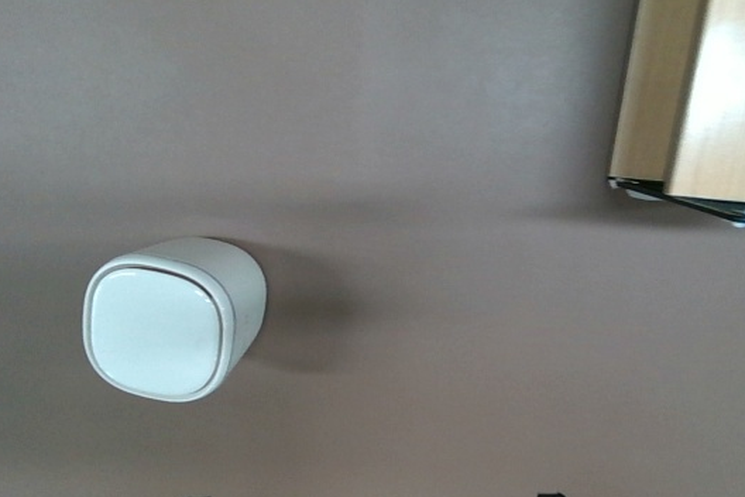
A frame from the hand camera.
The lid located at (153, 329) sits 0.468m from the camera.
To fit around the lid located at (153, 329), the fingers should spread 0.120m.
